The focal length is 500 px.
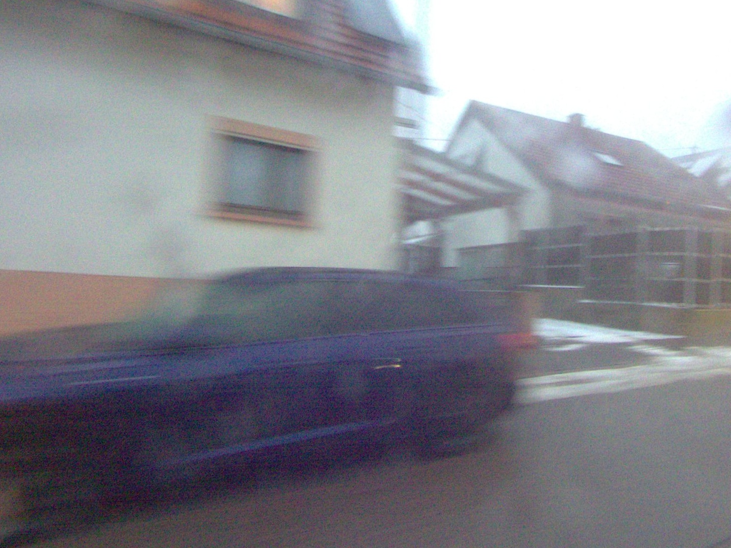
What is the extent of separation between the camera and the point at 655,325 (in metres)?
11.2

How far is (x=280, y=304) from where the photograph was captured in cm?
330

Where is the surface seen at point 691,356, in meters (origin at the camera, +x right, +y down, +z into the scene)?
(5.69, 1.39, 8.26)

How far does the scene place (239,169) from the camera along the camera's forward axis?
7.82 meters

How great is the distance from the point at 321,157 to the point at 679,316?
29.4 feet

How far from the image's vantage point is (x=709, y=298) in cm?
1136

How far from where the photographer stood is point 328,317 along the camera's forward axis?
138 inches

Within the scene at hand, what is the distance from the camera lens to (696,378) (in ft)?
22.3

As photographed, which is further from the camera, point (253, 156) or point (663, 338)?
point (663, 338)

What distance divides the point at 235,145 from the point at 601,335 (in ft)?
25.4

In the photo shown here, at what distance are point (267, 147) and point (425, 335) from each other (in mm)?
5084

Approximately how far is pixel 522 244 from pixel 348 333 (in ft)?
44.9

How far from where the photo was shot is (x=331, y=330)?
136 inches

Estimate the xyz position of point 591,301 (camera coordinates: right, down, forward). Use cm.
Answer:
(607, 69, 1287)

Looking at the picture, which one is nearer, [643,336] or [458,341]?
[458,341]

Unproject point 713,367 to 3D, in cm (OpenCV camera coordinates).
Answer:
(549, 142, 744)

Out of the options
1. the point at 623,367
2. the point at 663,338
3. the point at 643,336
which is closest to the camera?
the point at 623,367

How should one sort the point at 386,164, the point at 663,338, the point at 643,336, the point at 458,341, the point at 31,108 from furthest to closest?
the point at 663,338 → the point at 643,336 → the point at 386,164 → the point at 31,108 → the point at 458,341

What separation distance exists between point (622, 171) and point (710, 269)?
8303mm

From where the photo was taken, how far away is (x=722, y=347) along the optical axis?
8.90 m

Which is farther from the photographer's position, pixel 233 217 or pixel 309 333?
pixel 233 217

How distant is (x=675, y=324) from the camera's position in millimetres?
10962

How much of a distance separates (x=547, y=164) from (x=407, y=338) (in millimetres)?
14683
